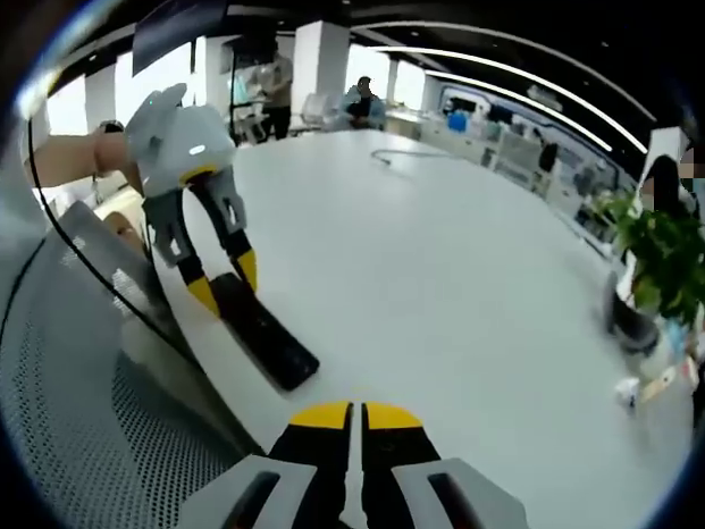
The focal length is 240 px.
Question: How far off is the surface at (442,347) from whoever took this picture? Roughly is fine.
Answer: Looks like 21 centimeters.

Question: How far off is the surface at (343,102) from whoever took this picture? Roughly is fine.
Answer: Looks like 217 centimeters.

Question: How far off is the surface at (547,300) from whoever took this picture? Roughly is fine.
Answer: Looks like 27 centimeters.

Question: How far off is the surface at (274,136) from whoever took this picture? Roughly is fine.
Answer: Looks like 219 centimeters.

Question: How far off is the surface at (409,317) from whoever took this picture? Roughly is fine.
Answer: Looks like 23 centimeters.

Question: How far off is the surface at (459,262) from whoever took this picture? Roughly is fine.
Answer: Looks like 31 centimeters.

